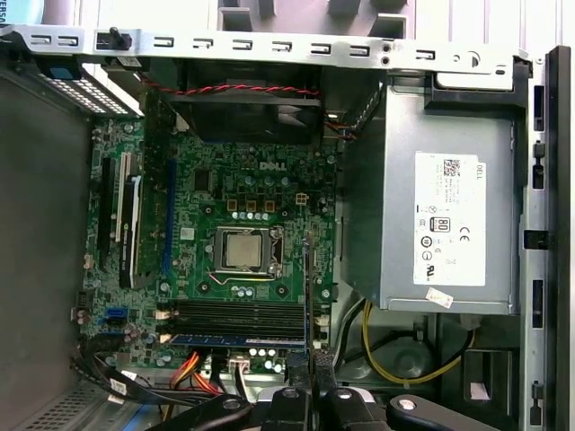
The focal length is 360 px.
1. Tell me if the point at 311,181 is nearer to the camera than 8 inches.
Nope.
2. At which pixel can you see the processor socket, and how far away, in inches?
244,249, 14 inches
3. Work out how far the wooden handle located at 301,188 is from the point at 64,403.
This photo doesn't show any wooden handle.
4. Where in the image do you see a blue strip, and how far from the camera (in inches)?
238,341, 13 inches
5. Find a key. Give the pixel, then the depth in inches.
I can't find the key in this picture.
6. please estimate depth for the power supply
8 inches.
7. Is it more than 6 inches from the camera to the point at 225,321?
Yep.
